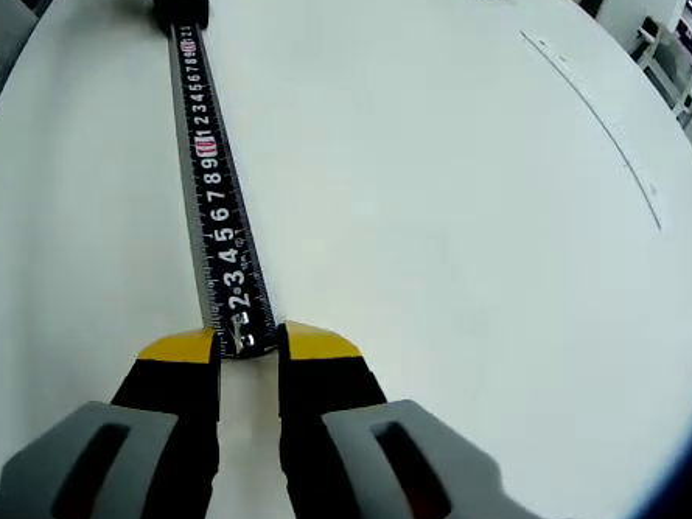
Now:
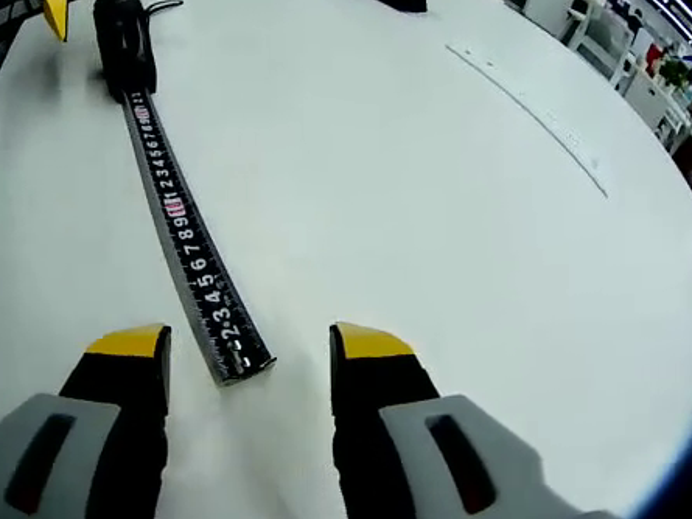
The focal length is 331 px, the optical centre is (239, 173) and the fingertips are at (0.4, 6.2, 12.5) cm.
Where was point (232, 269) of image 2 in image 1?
[256, 227]
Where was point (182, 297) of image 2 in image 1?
[194, 249]
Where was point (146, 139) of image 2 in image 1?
[188, 72]
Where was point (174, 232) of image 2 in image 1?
[200, 174]
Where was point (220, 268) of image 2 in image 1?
[243, 223]
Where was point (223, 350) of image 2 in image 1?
[225, 321]
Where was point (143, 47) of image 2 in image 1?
out of view
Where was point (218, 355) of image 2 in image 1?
[219, 326]
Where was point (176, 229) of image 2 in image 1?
[202, 170]
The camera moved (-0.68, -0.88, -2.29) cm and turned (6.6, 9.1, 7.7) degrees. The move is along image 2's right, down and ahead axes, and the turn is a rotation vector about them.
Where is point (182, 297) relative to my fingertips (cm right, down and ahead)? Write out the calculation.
Same point in image 1: (194, 249)
Lens distortion: too large to triangulate
Estimated depth ≈ 16.0 cm
Right of the camera ≈ -2.9 cm
Down from the camera ≈ 6.4 cm
Offset = (right, down, depth) - fingertips = (-2.9, 6.4, 16.0) - (0.4, 6.2, 12.5) = (-3.3, 0.2, 3.5) cm
Between the fingers? no
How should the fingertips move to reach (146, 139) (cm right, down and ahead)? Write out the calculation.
Same point in image 1: (188, 72)
Lens distortion: small
With the camera's turn undone = (188, 72) rotated by (-6.6, -9.1, -7.7) degrees = (124, 121)
Parallax in x = 124 - 146 = -22 px
Pixels from centre = 124 - 239 = -115 px
Depth = (focal length * move right - pixels from centre * move ahead) / parallax = (331 * (-0.68) - (-115) * (-2.29)) / (-22) = (-225.08 - 263.35) / (-22) = -488.43 / (-22) = 22.2 cm
Right of the camera ≈ -6.4 cm
Down from the camera ≈ -2.4 cm
Offset = (right, down, depth) - fingertips = (-6.4, -2.4, 22.2) - (0.4, 6.2, 12.5) = (-6.8, -8.6, 9.7) cm
Between the fingers? no
